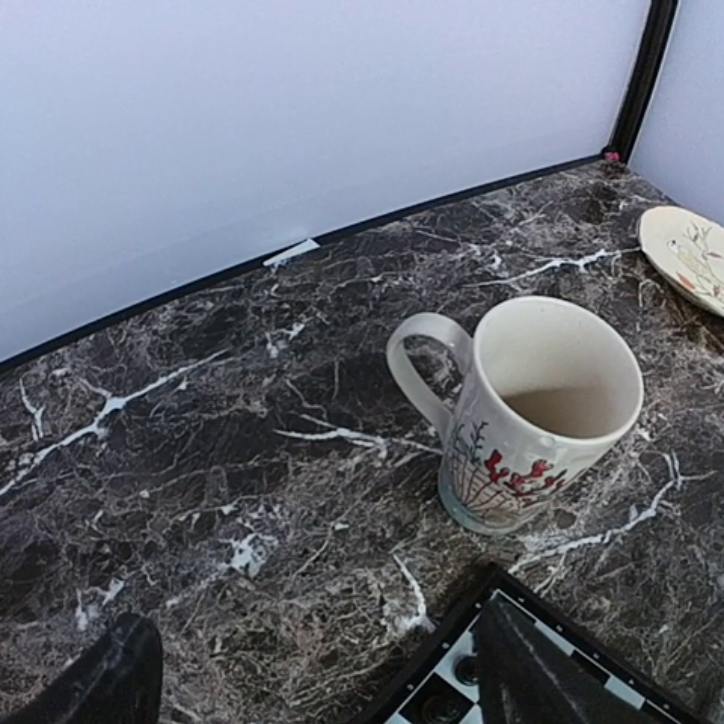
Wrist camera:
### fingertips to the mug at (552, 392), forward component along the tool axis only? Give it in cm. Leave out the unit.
19.0

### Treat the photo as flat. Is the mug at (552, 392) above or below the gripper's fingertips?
above

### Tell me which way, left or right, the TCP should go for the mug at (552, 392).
right

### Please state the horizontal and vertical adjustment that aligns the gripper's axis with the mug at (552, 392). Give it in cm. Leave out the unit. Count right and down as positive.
[14.2, 4.3]

